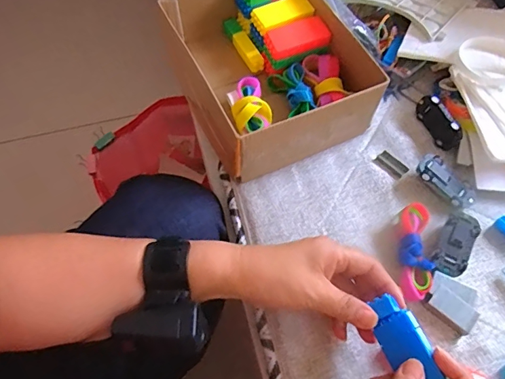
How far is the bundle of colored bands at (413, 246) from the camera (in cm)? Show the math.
Opposite edges: (414, 201), (418, 301)
Real size ≈ 9.4 cm
Size in pixels = sqrt((418 - 414)^2 + (301 - 201)^2) = 100 px
Focal length ≈ 450 px
Distance from the camera = focal length * real size / size in pixels = 450 * 9.4 / 100 = 42.3 cm
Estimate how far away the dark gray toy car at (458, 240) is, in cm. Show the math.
Opposite edges: (466, 213), (443, 273)
Real size ≈ 6.2 cm
Size in pixels = sqrt((466 - 443)^2 + (273 - 213)^2) = 64 px
Distance from the camera = focal length * real size / size in pixels = 450 * 6.2 / 64 = 43.6 cm
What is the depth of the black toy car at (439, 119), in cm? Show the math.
Opposite edges: (420, 99), (456, 147)
Real size ≈ 6.7 cm
Size in pixels = sqrt((456 - 420)^2 + (147 - 99)^2) = 60 px
Distance from the camera = focal length * real size / size in pixels = 450 * 6.7 / 60 = 50.2 cm
